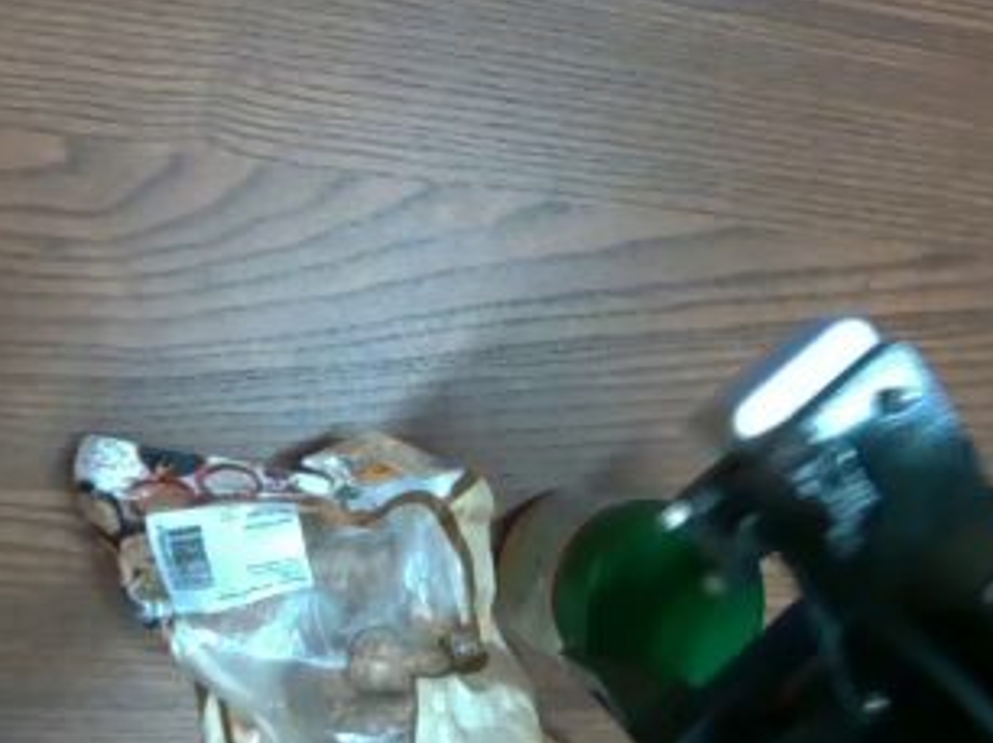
Looking at the picture, what's the actual width of the white barcode label at (232, 549)? No need to be exact.
5 cm

